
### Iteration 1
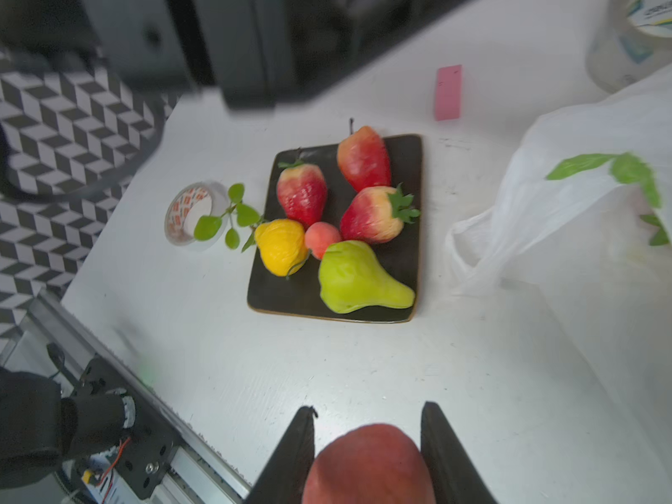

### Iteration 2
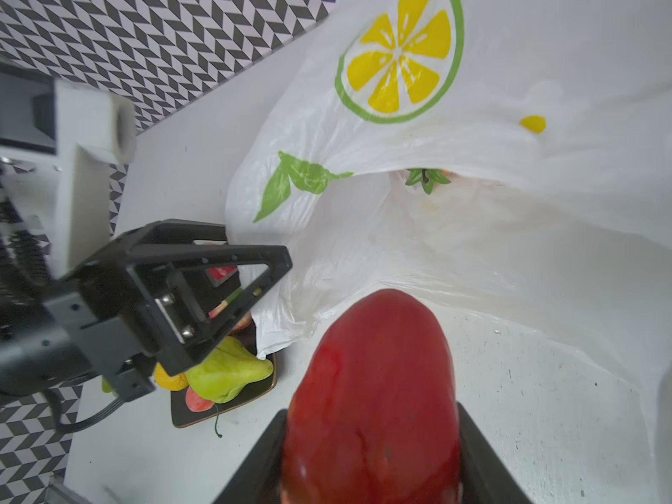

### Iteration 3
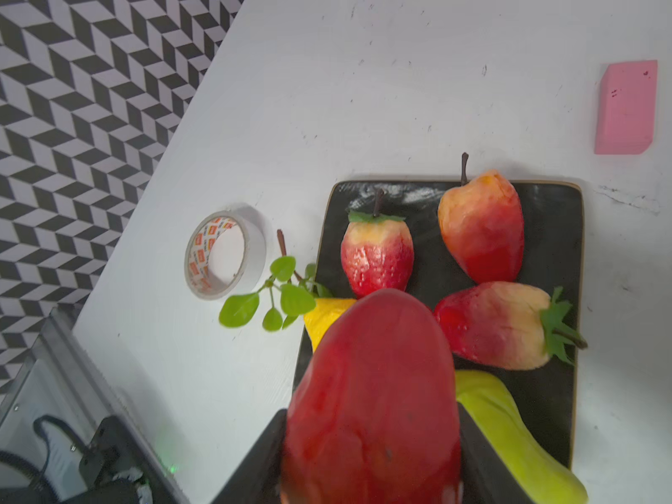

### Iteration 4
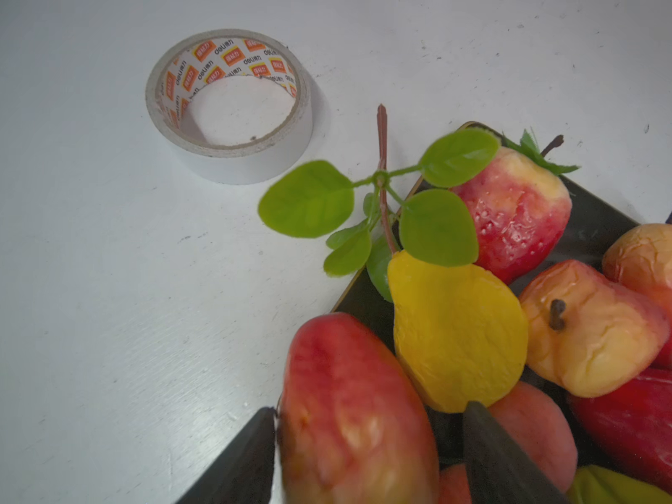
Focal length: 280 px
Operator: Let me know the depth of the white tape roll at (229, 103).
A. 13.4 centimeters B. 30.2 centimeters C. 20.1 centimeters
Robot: C
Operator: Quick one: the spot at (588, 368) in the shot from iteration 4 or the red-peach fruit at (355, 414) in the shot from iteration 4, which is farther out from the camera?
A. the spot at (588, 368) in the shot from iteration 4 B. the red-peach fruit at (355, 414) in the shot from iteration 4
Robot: A
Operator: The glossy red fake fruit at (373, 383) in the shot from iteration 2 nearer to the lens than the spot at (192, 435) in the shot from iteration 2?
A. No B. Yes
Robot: B
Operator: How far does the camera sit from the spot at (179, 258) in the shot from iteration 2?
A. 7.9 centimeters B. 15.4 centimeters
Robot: B
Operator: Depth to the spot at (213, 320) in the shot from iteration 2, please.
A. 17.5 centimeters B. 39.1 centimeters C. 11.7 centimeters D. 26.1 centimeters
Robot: A
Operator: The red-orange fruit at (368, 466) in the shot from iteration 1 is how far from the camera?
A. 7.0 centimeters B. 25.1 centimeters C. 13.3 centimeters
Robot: A
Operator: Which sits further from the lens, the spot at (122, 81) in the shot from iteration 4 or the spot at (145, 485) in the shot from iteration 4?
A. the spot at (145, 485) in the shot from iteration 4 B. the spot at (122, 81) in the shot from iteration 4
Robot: B
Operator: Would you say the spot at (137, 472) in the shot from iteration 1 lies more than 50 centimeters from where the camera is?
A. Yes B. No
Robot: B
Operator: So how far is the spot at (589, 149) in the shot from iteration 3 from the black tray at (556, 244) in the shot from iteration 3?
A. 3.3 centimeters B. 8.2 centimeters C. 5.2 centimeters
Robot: B
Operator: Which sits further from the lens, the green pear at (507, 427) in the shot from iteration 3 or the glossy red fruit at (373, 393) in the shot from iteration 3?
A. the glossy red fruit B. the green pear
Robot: B
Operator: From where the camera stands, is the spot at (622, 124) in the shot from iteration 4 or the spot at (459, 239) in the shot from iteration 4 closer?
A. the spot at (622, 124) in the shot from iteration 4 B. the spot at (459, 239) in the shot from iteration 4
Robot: B
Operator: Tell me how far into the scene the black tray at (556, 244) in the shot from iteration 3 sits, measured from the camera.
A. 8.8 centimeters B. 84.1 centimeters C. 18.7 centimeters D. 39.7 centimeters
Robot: C
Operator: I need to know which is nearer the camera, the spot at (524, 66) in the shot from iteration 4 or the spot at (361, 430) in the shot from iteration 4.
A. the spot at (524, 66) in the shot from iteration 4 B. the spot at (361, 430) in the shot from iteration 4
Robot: B
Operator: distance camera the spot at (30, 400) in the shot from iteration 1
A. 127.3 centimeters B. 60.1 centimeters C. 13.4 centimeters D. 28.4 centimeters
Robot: D
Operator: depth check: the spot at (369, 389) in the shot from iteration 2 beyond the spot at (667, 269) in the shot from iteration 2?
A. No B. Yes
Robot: A
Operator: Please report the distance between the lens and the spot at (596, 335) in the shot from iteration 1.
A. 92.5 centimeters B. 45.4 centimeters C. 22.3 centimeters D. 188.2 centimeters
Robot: C
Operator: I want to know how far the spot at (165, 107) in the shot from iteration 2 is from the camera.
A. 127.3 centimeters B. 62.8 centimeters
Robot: B
